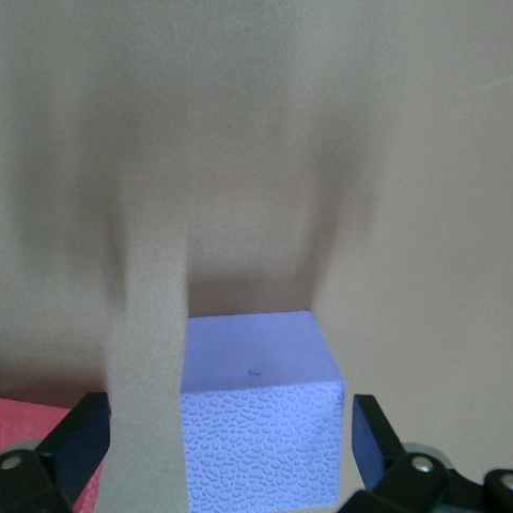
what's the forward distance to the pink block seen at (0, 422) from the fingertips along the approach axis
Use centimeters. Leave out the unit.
1.8
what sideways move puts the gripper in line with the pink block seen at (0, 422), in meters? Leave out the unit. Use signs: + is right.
-0.105
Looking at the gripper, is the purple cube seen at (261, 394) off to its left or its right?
right
